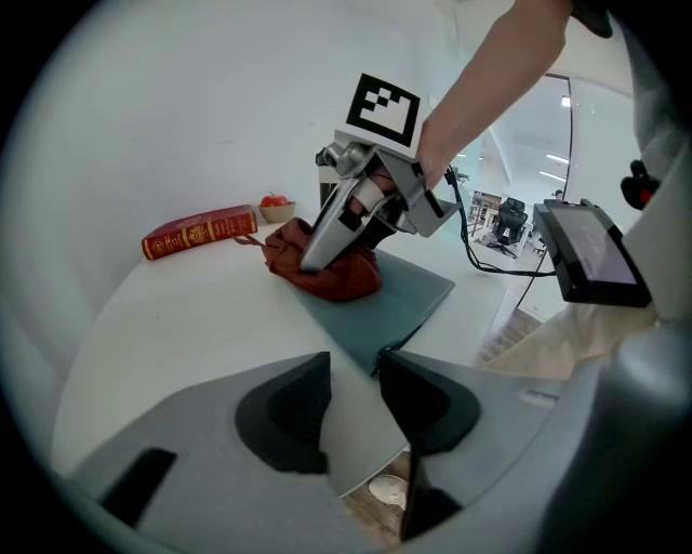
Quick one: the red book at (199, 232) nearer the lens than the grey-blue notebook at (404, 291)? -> no
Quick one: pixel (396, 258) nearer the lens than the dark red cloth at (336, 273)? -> no
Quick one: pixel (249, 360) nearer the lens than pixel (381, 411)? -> no
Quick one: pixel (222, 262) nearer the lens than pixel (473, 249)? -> yes
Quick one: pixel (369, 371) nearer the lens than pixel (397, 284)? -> yes
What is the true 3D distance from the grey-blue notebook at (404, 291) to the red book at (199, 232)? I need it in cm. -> 41.6 cm
